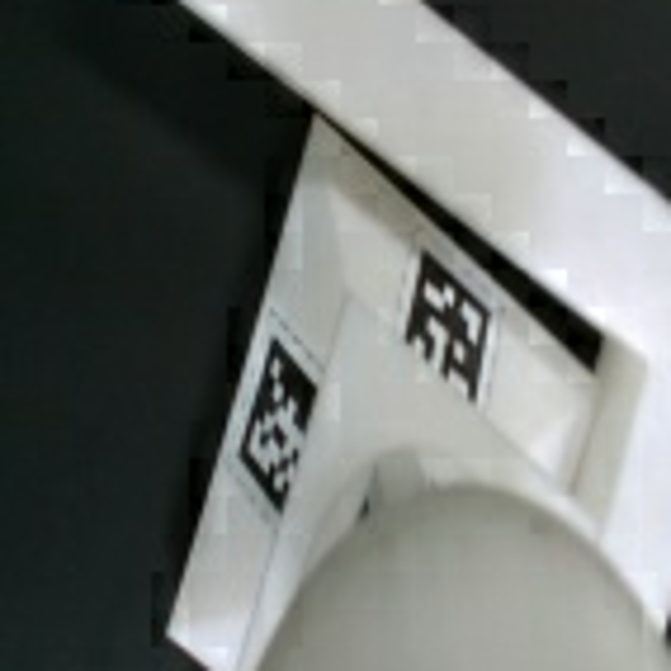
Compute the depth of the surface at column 356, row 309 in camera coordinates. Give it in centimetres. Leave out the unit.
=> 13.6
Can you measure the surface at column 649, row 281 to the surface at column 455, row 11? Give it in centimetres. Leave out the unit.
=> 6.3
Pick the nearer of the surface at column 437, row 25 and the surface at column 455, row 11.
=> surface at column 437, row 25
Please report the distance between the lens and the surface at column 271, row 252. Give it in centimetres. Leave out the unit.
=> 19.7
Which sits in front relative to the camera, the surface at column 44, row 73 or the surface at column 649, row 281?
=> surface at column 649, row 281
How far is the surface at column 115, row 645 to the surface at column 356, row 309? Give it in centimetres. Leave out the unit.
=> 10.5
